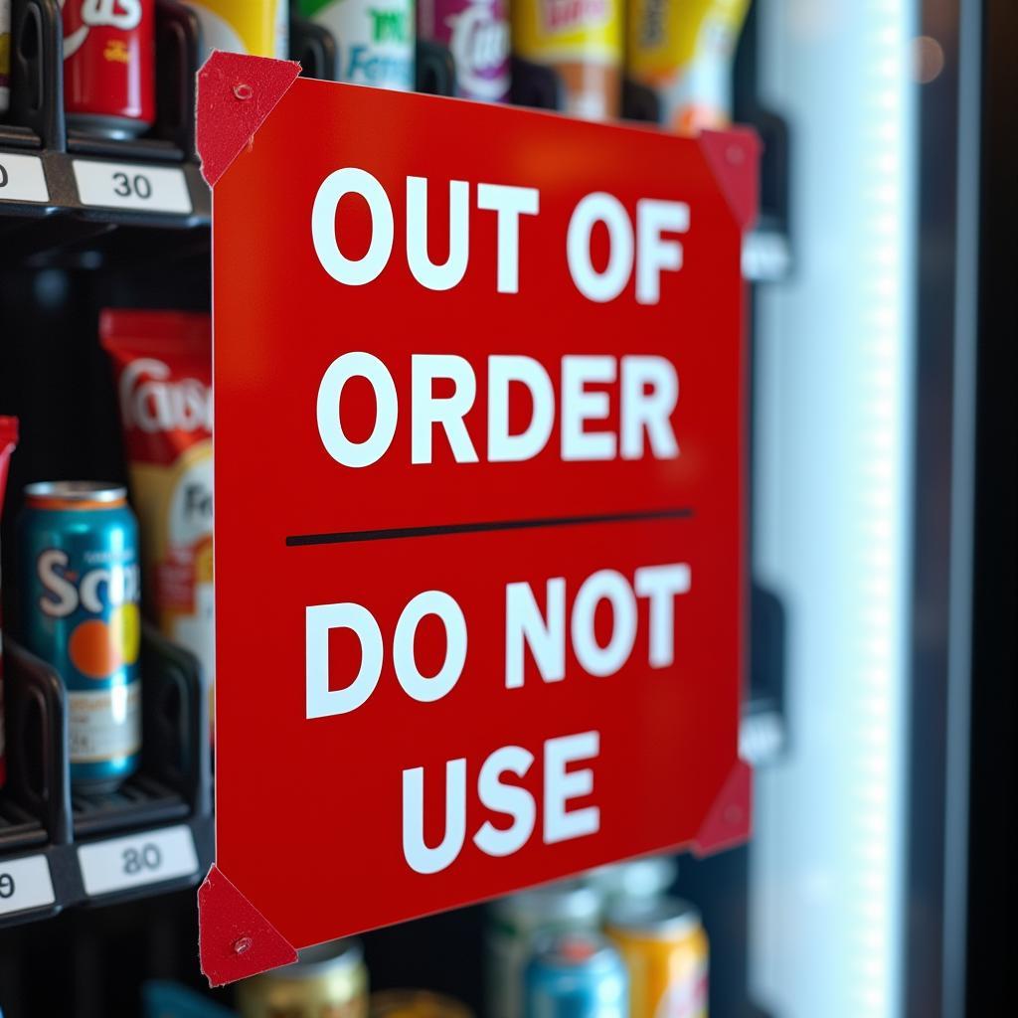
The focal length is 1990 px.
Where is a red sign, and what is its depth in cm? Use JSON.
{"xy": [462, 503], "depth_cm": 73.9}
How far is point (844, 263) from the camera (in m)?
0.986
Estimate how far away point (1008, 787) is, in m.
0.960
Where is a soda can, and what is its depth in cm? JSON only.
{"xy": [85, 618], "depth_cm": 75.7}
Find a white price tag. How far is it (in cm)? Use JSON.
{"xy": [137, 859], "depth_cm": 74.4}
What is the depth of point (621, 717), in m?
0.800
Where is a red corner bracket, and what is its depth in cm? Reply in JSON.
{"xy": [237, 104], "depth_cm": 68.3}
